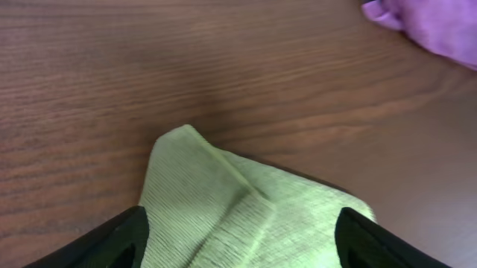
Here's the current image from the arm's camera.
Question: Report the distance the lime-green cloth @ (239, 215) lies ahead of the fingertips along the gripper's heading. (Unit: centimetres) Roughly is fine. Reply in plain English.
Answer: The forward offset of the lime-green cloth @ (239, 215) from the gripper's fingertips along the gripper's pointing direction is 6 cm.

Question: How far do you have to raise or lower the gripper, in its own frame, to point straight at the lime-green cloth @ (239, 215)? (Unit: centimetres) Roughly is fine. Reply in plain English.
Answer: The up/down move of the end effector in its own frame that lines it up with the lime-green cloth @ (239, 215) is 6 cm down.

